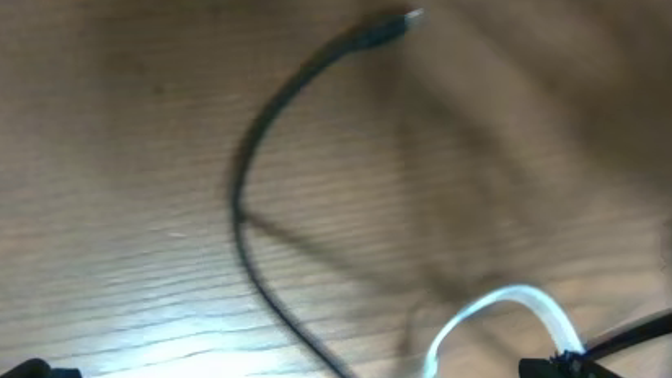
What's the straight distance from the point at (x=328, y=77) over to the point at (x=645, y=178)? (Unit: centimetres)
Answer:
Looks like 17.0 centimetres.
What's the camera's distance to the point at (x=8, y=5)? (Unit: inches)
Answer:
About 7.5 inches from the camera.
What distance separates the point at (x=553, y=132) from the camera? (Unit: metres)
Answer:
Somewhere near 0.257 metres.
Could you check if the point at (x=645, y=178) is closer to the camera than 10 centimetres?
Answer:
No
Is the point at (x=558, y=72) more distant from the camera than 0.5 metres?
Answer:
No
